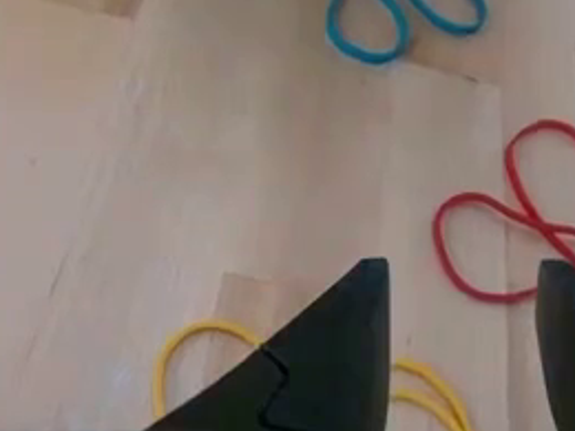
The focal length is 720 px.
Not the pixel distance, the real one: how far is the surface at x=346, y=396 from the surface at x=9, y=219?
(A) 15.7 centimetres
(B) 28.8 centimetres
(A)

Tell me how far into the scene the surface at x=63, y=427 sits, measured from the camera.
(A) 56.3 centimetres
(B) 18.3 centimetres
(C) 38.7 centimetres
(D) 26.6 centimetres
(B)

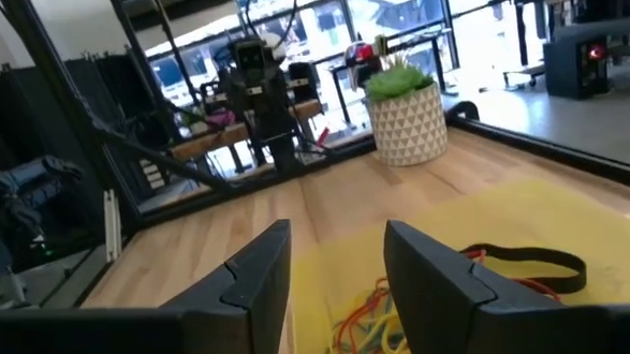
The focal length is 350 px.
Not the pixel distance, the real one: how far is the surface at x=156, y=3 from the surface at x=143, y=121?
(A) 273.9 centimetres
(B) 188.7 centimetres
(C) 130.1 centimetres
(A)

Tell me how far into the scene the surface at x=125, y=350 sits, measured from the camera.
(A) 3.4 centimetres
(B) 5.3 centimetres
(A)

